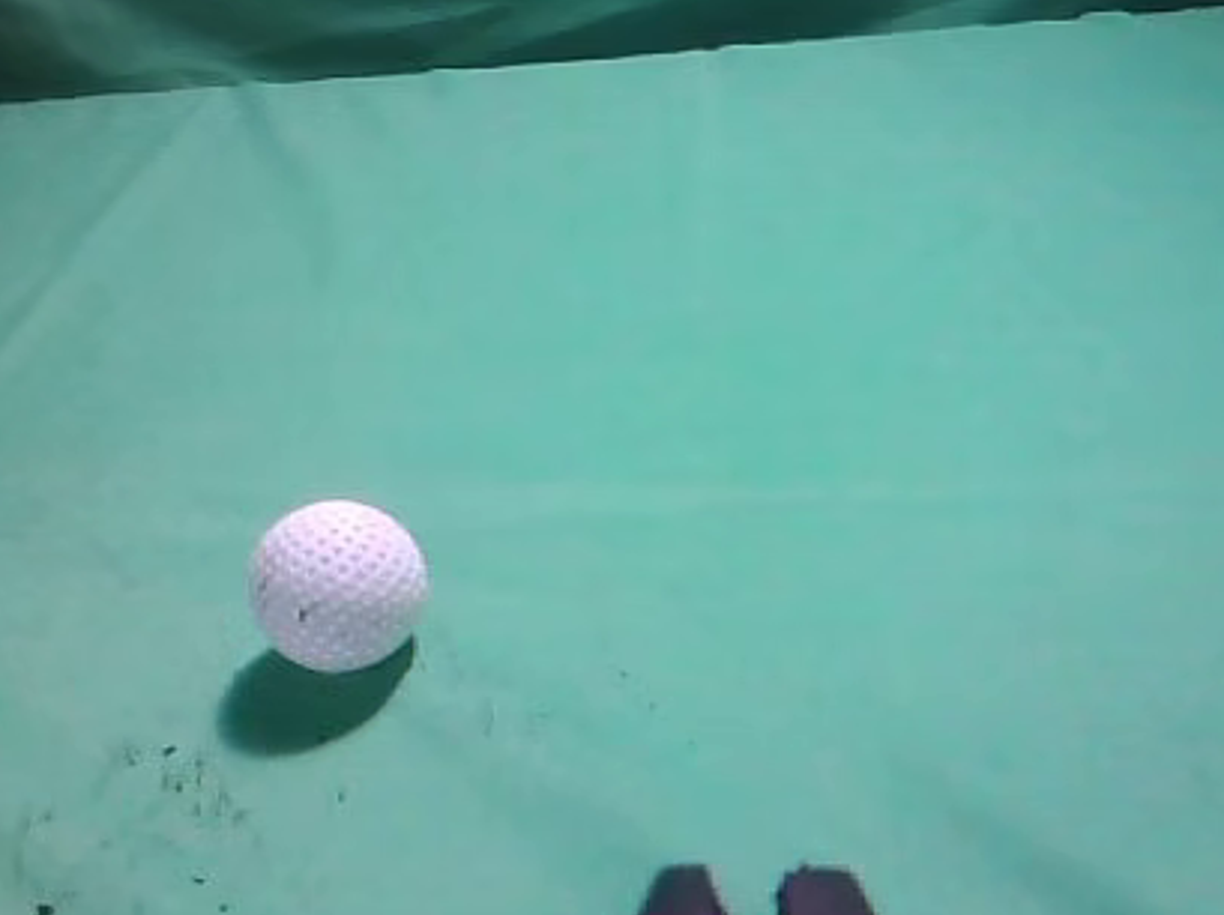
The ball width? No need to be exact. -> 4 cm
How far does the ball lie from the point of view of this shot? No need to be exact. -> 32 cm
